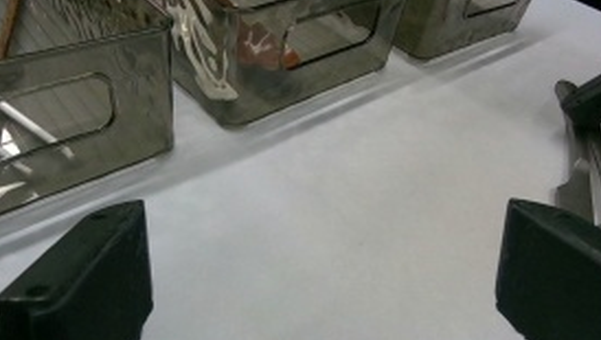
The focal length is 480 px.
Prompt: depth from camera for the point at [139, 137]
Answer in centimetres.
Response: about 24.3 cm

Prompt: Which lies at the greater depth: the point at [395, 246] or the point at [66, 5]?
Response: the point at [66, 5]

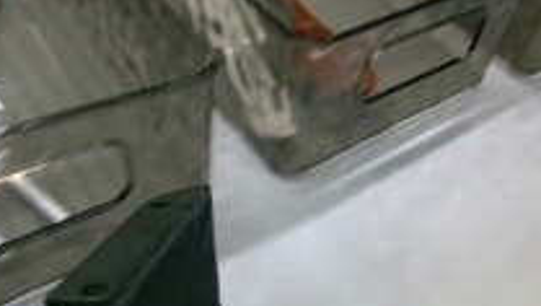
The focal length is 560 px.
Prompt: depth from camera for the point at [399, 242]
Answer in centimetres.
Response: about 24.0 cm

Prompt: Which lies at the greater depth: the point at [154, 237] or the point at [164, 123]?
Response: the point at [164, 123]

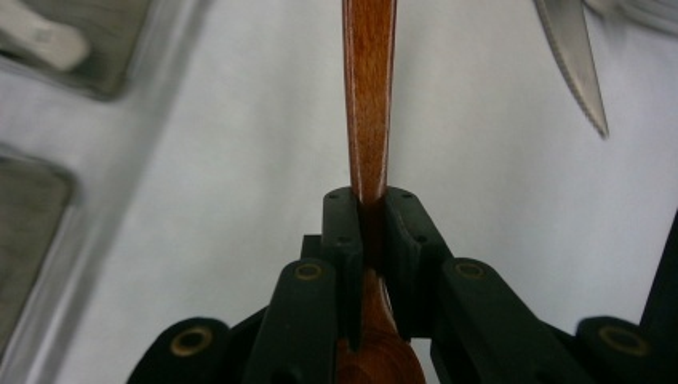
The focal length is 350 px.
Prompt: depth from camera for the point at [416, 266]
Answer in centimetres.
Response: about 7.0 cm

